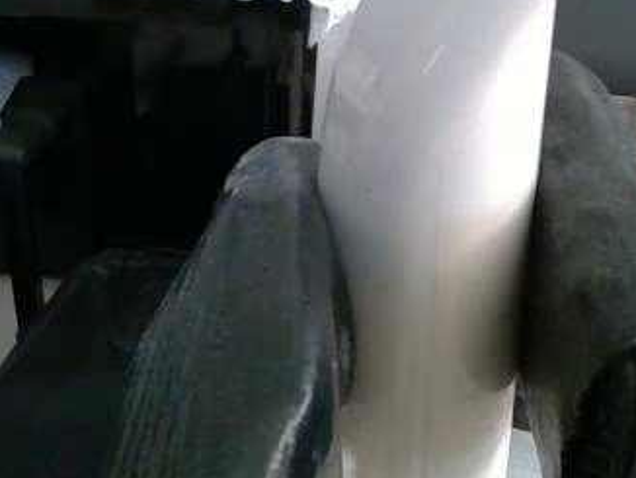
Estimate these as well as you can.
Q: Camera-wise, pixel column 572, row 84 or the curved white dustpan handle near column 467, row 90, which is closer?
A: curved white dustpan handle near column 467, row 90
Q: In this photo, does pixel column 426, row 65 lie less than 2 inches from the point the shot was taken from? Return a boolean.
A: false
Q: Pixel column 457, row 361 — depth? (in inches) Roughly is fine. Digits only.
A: 3
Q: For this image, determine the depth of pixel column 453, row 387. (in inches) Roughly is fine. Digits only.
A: 3
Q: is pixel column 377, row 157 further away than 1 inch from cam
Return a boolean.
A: true
